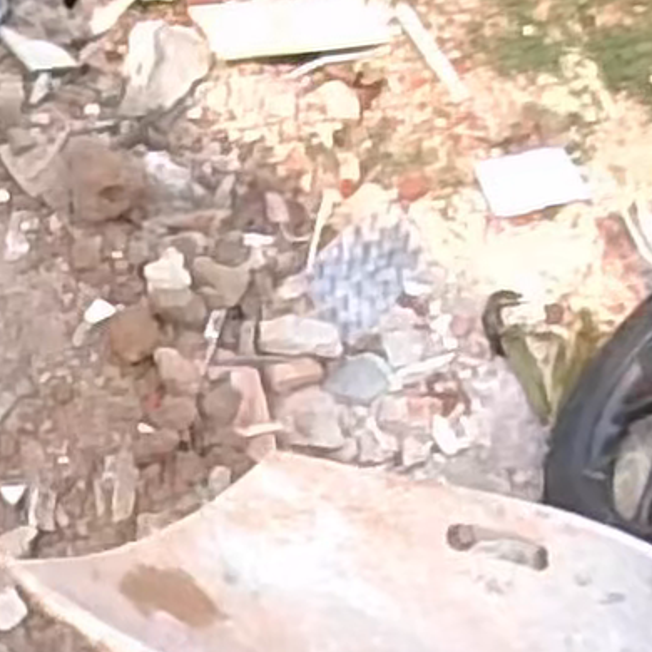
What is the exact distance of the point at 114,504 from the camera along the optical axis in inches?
51.55

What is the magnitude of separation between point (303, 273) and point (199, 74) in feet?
1.11

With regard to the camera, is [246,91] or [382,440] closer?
[382,440]

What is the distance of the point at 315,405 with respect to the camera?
1501mm

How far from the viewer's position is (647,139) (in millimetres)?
1842

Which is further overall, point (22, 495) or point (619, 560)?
point (22, 495)

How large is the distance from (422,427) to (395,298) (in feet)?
0.60

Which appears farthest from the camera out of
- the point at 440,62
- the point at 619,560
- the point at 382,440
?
the point at 440,62

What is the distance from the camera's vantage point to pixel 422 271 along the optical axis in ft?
5.39

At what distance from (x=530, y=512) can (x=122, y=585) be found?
321 mm

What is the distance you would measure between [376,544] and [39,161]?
70.3 cm

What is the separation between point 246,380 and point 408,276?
0.31 meters

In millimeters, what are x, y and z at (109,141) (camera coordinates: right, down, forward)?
(-262, -224, 1465)

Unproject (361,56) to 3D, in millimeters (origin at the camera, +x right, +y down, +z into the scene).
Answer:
(54, -406, 1836)

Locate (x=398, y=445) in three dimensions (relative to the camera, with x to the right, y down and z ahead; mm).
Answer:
(88, 145, 1520)

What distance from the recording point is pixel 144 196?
58.53 inches

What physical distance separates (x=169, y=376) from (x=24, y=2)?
542mm

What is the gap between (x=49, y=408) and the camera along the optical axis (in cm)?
140.9

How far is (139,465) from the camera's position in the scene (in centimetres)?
132.2

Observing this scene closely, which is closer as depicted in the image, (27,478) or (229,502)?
(229,502)

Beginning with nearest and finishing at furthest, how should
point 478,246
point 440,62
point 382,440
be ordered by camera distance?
point 382,440 → point 478,246 → point 440,62

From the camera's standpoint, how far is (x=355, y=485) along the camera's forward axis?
1019 mm

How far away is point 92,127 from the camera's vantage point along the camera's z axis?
1.49 metres
